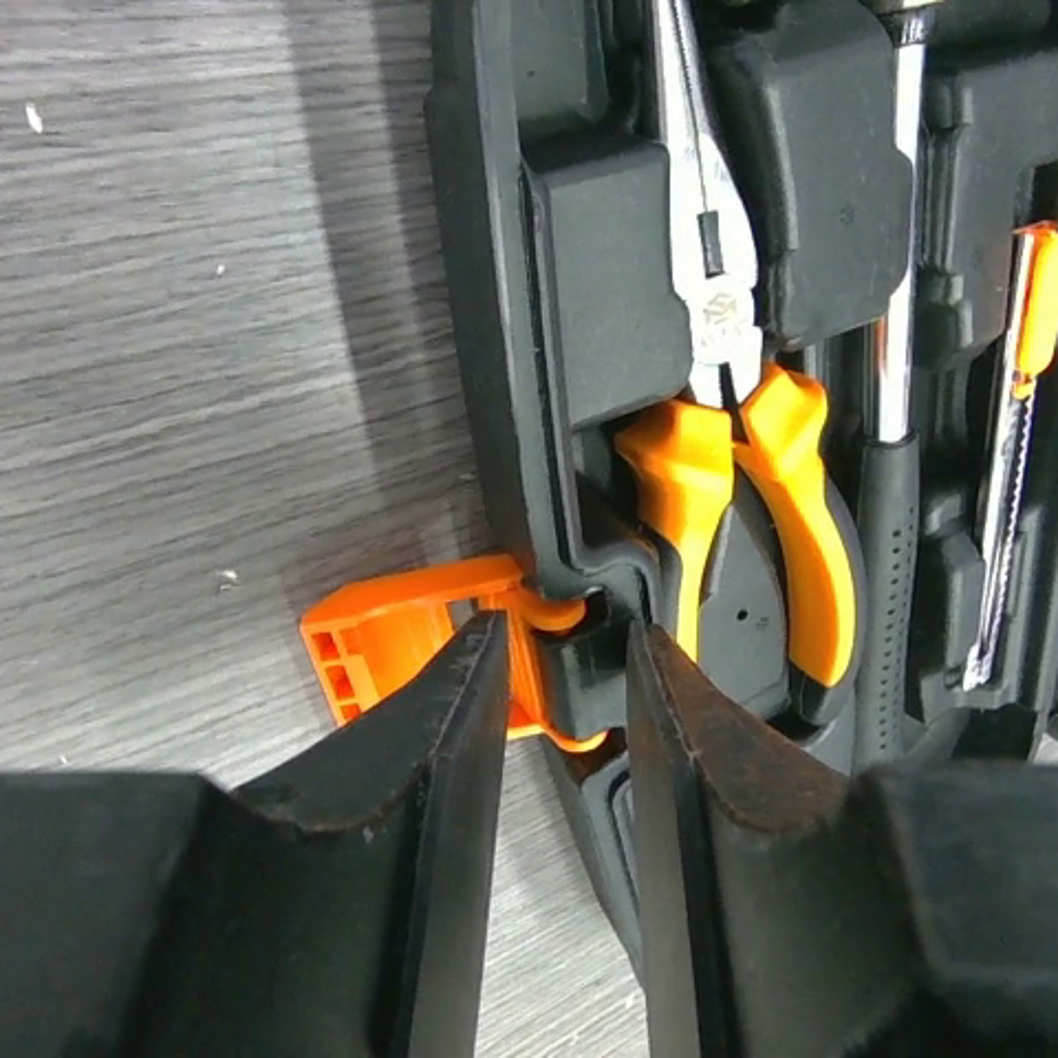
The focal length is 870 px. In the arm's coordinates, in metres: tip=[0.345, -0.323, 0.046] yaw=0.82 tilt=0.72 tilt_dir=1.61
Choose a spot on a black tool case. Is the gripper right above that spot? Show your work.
Black tool case: at (1048, 98)
Going straight down, the gripper lands at: (562, 631)
Gap right in the image ≈ 0.101 m
Gap up in the image ≈ 0.088 m
Image right, in the arm's axes = (cos(yaw), sin(yaw)) = (cos(0.82), sin(0.82)) = (0.682, 0.731)
Image up, in the arm's axes = (-sin(yaw), cos(yaw)) = (-0.731, 0.682)
Move = gap right * image right + gap up * image up = 0.101 * (0.682, 0.731) + 0.088 * (-0.731, 0.682) = (0.005, 0.134) m
New position = tip + move = (0.345, -0.323) + (0.005, 0.134) = (0.350, -0.189) m
Distance to move = sqrt(0.005^2 + 0.134^2) = 0.134 m
Lined up (within 0.02 m)? 0.134 >= 0.02, so no
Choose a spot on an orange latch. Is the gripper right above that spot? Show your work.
Orange latch: at (378, 629)
Going straight down, the gripper lands at: (562, 631)
Gap right in the image ≈ -0.028 m
Gap up in the image ≈ 0.000 m
Image right, in the arm's axes = (cos(yaw), sin(yaw)) = (cos(0.82), sin(0.82)) = (0.682, 0.731)
Image up, in the arm's axes = (-sin(yaw), cos(yaw)) = (-0.731, 0.682)
Move = gap right * image right + gap up * image up = -0.028 * (0.682, 0.731) + 0.000 * (-0.731, 0.682) = (-0.019, -0.020) m
New position = tip + move = (0.345, -0.323) + (-0.019, -0.020) = (0.326, -0.343) m
Distance to move = sqrt((-0.019)^2 + (-0.020)^2) = 0.028 m
Lined up (within 0.02 m)? 0.028 >= 0.02, so no
